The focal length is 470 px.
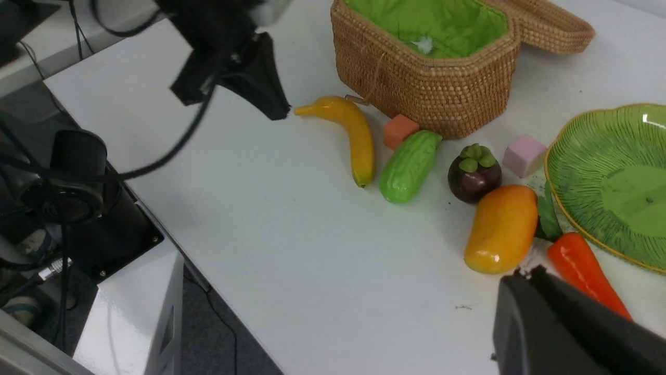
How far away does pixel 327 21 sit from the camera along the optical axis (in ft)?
2.882

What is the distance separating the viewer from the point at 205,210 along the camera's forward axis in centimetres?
63.1

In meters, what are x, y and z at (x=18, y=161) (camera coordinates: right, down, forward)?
(-0.307, -0.033, 0.448)

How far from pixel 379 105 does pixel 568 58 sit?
0.313m

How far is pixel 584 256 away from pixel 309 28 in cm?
61.5

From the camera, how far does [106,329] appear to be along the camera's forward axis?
1.822ft

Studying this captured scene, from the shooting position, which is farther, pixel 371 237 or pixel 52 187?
pixel 371 237

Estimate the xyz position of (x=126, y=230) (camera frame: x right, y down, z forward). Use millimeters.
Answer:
(-261, 41, 571)

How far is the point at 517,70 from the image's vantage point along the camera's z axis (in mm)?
740

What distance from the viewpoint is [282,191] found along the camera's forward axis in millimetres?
635

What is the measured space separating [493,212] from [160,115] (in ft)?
1.779

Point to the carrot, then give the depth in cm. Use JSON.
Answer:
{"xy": [583, 271], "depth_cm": 48.5}

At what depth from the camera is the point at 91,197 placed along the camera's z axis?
0.494m

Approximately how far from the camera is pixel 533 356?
0.080 metres

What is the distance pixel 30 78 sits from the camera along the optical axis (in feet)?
3.000

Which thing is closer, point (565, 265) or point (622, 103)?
point (565, 265)

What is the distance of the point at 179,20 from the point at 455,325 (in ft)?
1.277
